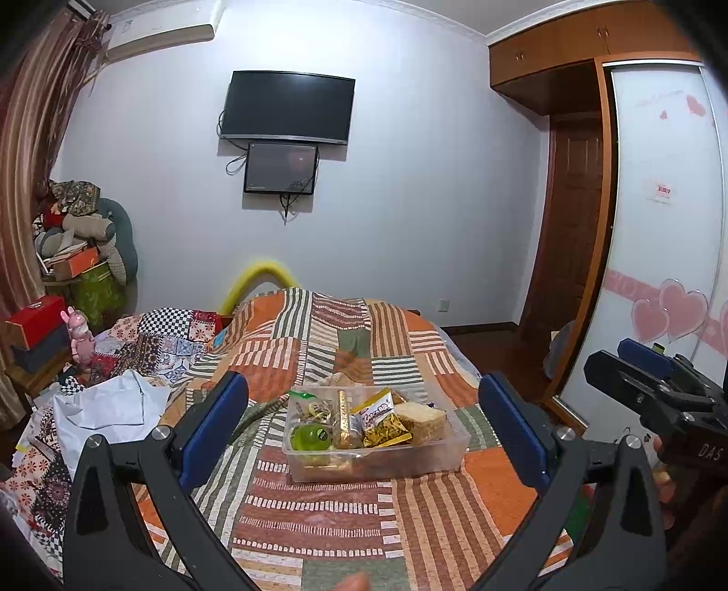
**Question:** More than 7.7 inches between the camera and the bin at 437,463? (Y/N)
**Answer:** Y

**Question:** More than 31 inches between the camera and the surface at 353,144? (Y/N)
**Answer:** Y

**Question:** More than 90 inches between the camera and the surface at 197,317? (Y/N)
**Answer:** N

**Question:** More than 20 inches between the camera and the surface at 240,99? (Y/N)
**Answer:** Y

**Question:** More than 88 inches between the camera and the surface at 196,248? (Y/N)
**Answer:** N

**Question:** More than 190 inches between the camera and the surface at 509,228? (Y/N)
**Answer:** N

